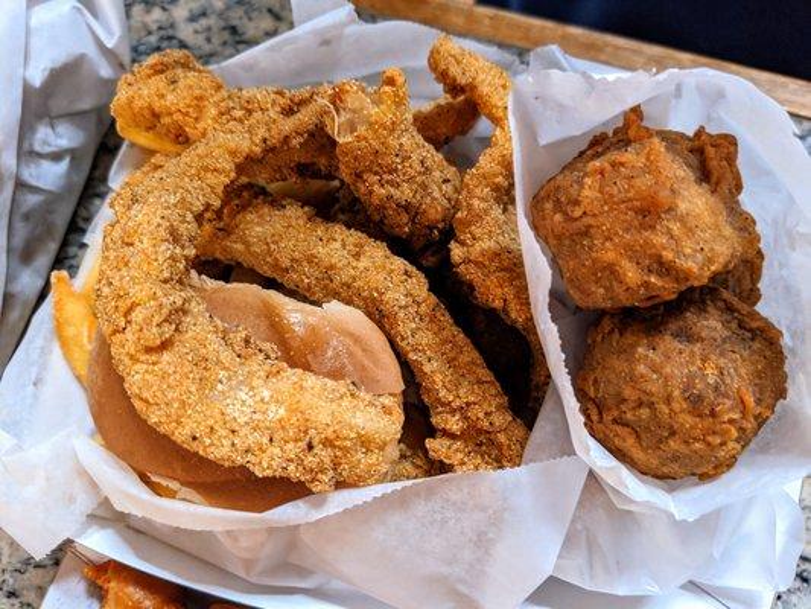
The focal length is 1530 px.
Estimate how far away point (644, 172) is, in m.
0.401
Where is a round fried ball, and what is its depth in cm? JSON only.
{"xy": [650, 218], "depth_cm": 39.9}
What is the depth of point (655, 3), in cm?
54.4
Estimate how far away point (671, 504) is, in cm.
43.2
